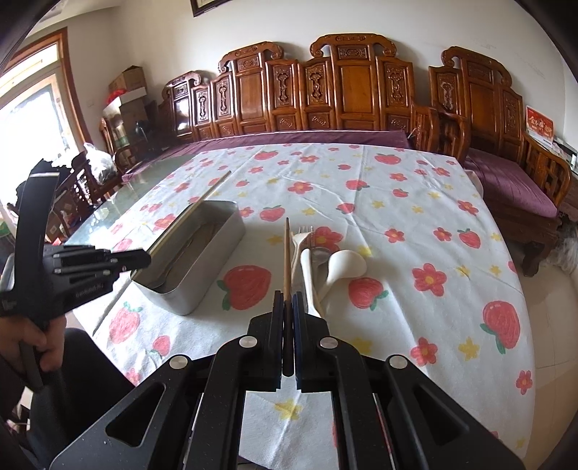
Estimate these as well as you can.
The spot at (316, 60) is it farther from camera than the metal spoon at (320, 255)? yep
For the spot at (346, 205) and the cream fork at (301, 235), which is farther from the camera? spot at (346, 205)
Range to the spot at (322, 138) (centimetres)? 106.7
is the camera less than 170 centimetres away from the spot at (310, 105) yep
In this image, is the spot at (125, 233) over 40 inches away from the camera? nope
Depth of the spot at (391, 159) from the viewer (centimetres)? 54.8
